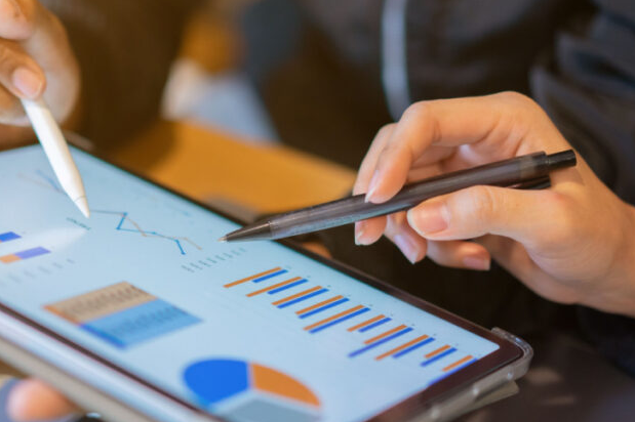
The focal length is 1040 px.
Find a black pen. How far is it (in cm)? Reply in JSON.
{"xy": [407, 195], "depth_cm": 38.6}
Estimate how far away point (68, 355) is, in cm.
31.4
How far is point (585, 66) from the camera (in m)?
0.52
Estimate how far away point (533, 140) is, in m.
0.41
